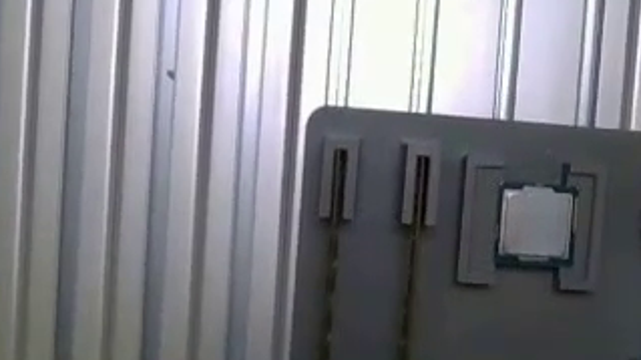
### Can you tell whether the small square silver processor is broader than 58 mm? Yes or no?
no

